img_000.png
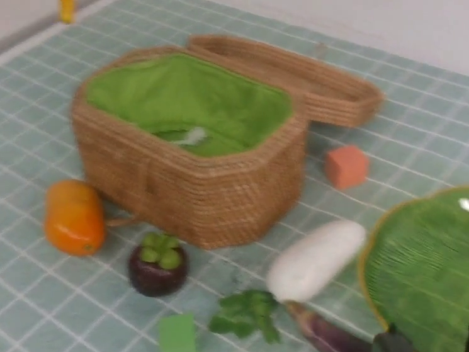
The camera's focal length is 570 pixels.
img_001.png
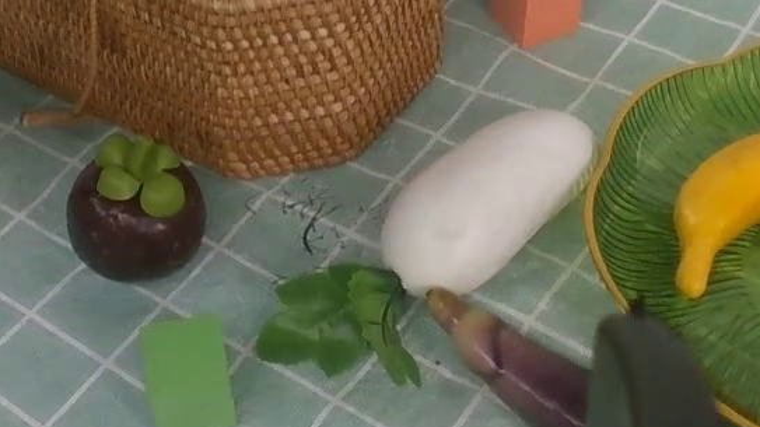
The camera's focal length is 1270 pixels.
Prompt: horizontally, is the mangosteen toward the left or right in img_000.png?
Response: Left

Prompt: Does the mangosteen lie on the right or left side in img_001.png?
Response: Left

